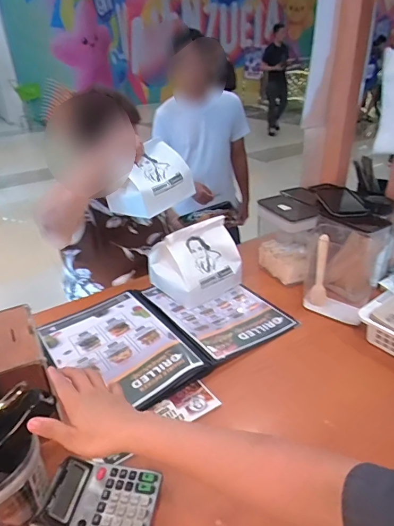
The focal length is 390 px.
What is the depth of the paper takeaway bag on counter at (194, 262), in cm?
89.4
